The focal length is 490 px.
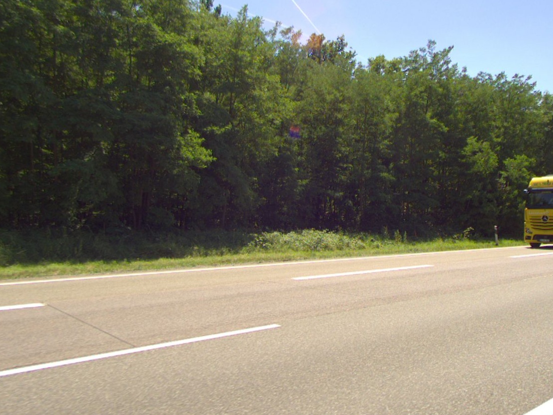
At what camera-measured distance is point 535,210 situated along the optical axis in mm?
27345

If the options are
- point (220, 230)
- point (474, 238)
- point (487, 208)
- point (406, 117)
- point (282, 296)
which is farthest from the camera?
point (487, 208)

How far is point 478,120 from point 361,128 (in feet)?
51.5

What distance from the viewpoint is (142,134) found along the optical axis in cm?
1967

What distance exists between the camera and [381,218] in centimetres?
3411

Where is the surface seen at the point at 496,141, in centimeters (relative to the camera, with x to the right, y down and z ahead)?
(1761, -508, 3949)

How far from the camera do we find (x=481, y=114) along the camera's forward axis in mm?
44169

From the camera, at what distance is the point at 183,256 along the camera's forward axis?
18743 millimetres

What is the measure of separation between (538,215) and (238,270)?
20.6 meters

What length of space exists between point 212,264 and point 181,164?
10266 mm

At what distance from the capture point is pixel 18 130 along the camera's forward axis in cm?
1881

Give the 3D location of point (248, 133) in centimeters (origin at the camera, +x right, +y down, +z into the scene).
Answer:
(-140, -351, 2443)

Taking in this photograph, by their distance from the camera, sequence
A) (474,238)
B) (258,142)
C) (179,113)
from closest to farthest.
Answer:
(179,113) < (258,142) < (474,238)

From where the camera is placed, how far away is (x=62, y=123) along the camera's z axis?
62.3 ft

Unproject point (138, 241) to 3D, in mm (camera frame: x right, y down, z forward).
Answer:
(-5505, 1314, 19728)

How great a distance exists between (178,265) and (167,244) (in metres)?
3.65

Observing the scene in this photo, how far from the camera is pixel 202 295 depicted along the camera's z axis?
9.33 metres

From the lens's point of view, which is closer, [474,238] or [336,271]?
[336,271]

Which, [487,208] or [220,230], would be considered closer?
[220,230]

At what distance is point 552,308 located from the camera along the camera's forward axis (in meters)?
8.09

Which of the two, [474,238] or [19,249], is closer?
[19,249]

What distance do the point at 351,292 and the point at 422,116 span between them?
27490mm

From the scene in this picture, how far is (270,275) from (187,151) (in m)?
9.27
